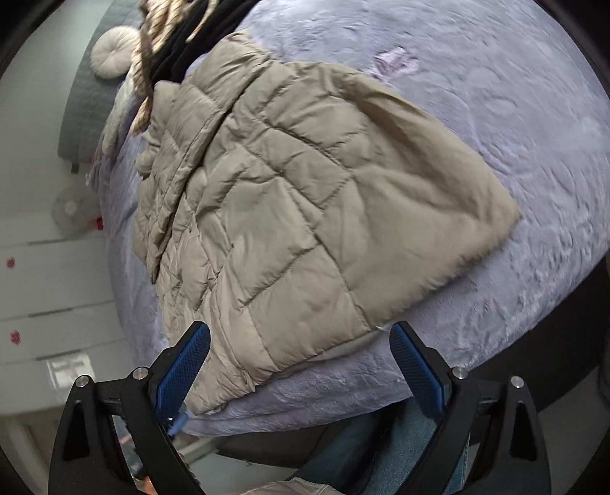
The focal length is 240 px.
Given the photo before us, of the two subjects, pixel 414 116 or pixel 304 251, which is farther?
pixel 304 251

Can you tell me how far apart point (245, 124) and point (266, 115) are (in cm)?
3.1

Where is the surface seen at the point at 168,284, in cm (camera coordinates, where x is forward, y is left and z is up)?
(39.4, 25.4, -4.7)

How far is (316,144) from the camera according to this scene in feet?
0.551

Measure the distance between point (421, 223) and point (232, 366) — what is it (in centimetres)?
22.1

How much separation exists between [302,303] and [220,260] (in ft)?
0.444

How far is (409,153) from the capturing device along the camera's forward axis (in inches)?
4.83

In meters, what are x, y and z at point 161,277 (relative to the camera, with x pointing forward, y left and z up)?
(0.423, 0.293, -0.037)

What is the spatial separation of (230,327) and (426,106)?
0.269m

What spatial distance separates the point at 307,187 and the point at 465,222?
0.113 metres

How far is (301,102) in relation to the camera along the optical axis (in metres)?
0.183

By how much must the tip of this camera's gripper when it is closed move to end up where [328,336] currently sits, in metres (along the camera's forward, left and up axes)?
(0.021, -0.017, -0.015)

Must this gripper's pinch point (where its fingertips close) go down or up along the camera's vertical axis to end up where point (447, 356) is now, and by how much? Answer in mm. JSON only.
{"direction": "down", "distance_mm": 32}

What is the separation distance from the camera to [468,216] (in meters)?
0.098

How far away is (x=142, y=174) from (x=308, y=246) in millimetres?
493

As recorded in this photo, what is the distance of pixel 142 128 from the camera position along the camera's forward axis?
0.533m

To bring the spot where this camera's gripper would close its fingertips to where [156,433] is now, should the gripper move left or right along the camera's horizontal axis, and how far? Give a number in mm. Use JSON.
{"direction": "left", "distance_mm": 41}

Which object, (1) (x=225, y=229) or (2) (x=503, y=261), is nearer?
(2) (x=503, y=261)

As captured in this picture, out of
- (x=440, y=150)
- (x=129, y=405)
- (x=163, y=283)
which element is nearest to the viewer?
(x=129, y=405)

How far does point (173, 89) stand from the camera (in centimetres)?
31.9

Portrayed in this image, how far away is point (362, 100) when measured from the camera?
0.144m

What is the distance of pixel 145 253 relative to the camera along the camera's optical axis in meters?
0.460

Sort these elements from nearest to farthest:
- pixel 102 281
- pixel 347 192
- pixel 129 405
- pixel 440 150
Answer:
1. pixel 129 405
2. pixel 440 150
3. pixel 347 192
4. pixel 102 281

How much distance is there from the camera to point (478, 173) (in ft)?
0.305

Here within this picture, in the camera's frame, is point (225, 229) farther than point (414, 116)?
Yes

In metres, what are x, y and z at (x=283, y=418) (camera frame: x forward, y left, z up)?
(0.254, 0.024, -0.207)

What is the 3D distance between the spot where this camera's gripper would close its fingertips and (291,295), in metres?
0.043
